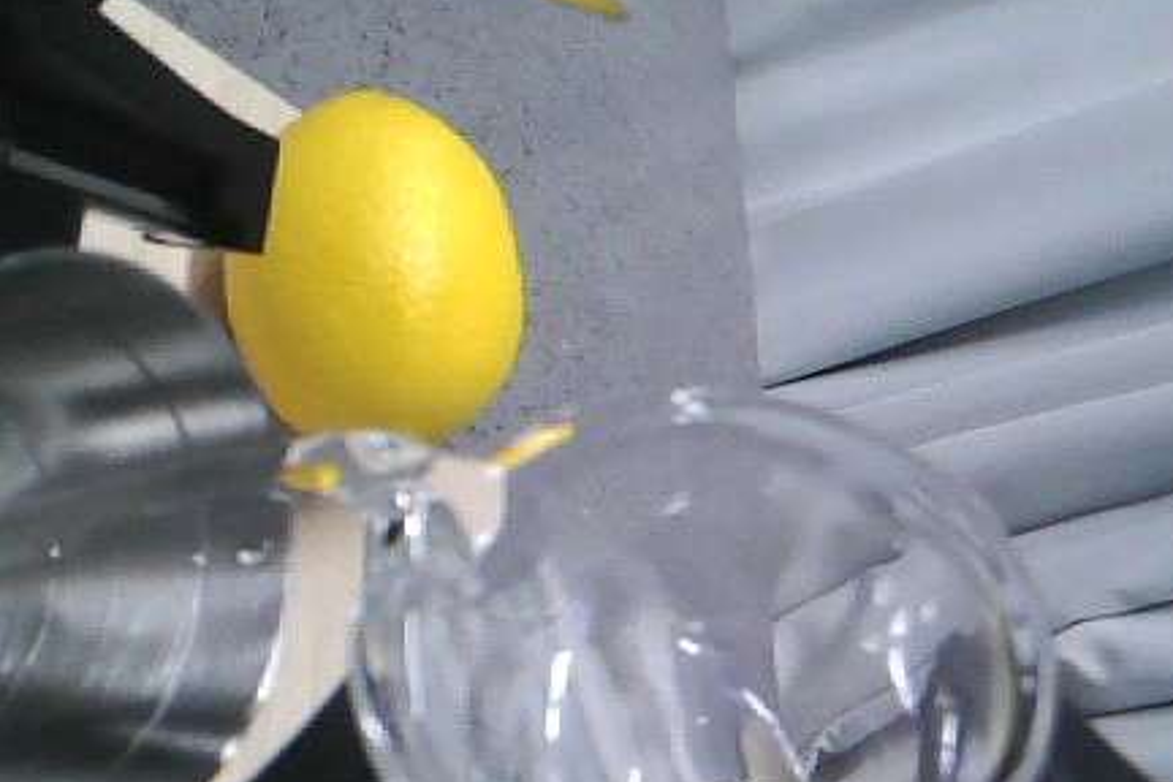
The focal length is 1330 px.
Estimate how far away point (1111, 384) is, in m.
0.588
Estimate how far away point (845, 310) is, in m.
0.672
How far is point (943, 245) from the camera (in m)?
0.656
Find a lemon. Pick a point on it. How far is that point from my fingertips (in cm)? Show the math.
Where the fingertips would meet: at (710, 737), depth ≈ 11.7 cm
Lemon: at (376, 316), depth ≈ 27.8 cm
Forward = object depth - fingertip depth = 27.8 - 11.7 = 16.1 cm
Right of the fingertips ≈ -6.9 cm
Down from the fingertips ≈ -4.4 cm
Total distance = √(forward² + right² + down²) = √(16.1² + (-6.9)² + (-4.4)²) = 18.1 cm
